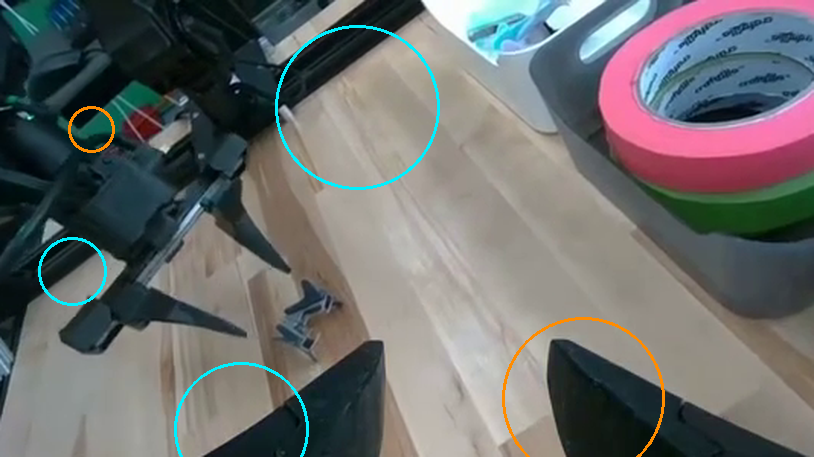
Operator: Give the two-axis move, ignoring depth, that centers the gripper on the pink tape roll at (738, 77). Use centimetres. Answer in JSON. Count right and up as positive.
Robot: {"right_cm": 16.5, "up_cm": 6.4}
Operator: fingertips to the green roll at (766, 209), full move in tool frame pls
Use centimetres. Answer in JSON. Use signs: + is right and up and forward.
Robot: {"right_cm": 14.6, "up_cm": 0.5, "forward_cm": 12.7}
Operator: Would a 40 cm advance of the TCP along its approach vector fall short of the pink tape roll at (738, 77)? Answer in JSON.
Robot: {"result": false}
